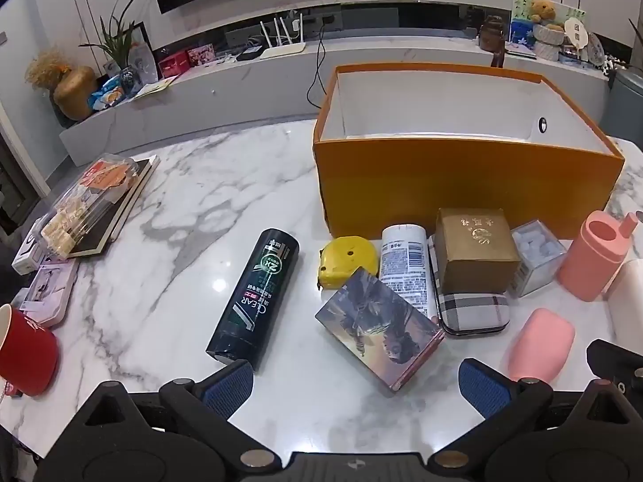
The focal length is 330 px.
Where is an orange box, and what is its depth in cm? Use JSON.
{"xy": [470, 174], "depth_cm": 25.2}
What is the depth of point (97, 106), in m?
1.247
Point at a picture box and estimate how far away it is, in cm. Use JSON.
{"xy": [379, 329], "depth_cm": 24.0}
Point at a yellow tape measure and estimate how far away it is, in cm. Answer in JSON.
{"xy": [348, 263], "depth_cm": 29.1}
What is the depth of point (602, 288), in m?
0.247
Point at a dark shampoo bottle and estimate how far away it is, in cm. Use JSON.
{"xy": [255, 298], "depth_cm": 26.5}
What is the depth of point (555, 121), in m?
0.331
